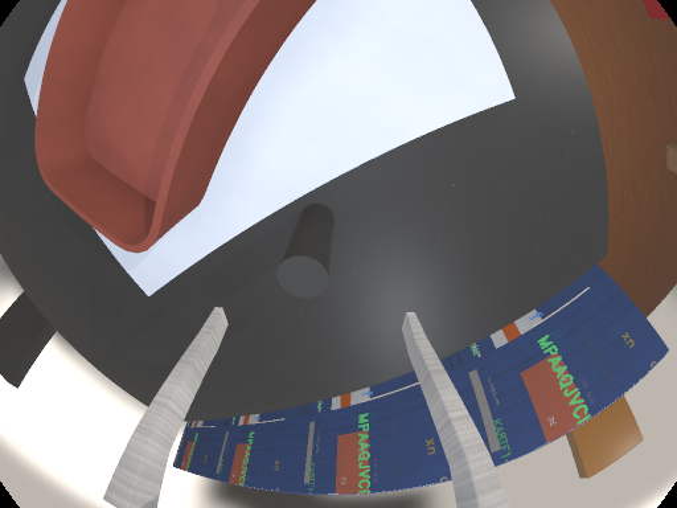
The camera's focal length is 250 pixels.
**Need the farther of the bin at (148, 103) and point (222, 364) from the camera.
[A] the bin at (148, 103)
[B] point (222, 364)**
[B] point (222, 364)

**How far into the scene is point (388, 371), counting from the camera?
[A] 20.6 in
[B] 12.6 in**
[B] 12.6 in

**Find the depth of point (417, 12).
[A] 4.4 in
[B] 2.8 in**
[A] 4.4 in

